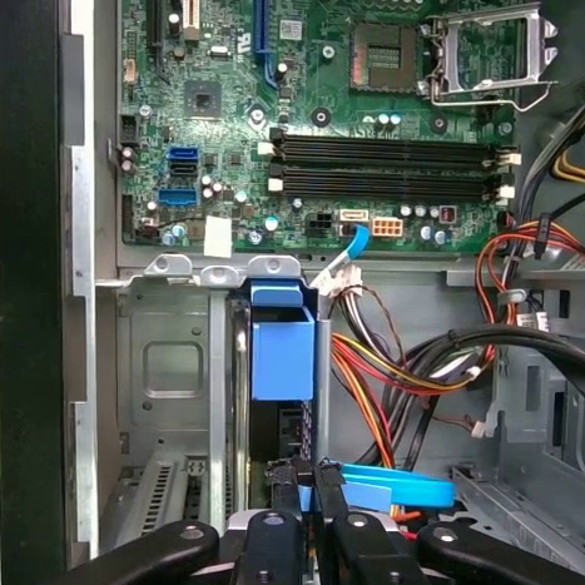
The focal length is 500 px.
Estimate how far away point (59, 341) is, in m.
0.142
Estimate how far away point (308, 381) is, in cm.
16.6
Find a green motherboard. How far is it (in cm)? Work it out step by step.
Position in the image: (269, 113)
Edge pixels: (120, 127), (512, 127)
Apparent span = 512 − 120 = 392 px
Physical span ≈ 24.0 cm
Distance from the camera = focal length × physical span / apparent span = 500 × 24.0 / 392 = 30.6 cm
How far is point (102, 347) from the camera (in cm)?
26.6
